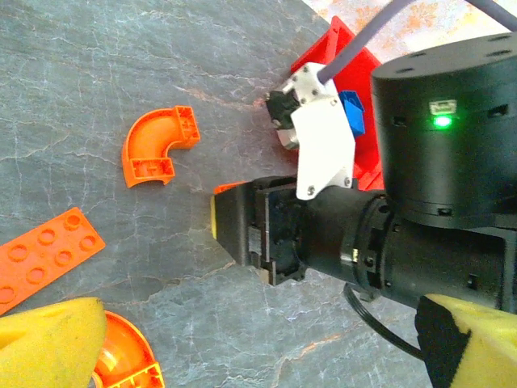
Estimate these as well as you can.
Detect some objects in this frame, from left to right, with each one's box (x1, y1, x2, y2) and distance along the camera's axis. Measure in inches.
1. orange curved toy block: [0, 208, 105, 315], 7.0 in
2. orange curved toy block: [93, 311, 165, 388], 7.4 in
3. orange curved toy block: [122, 106, 200, 188], 9.7 in

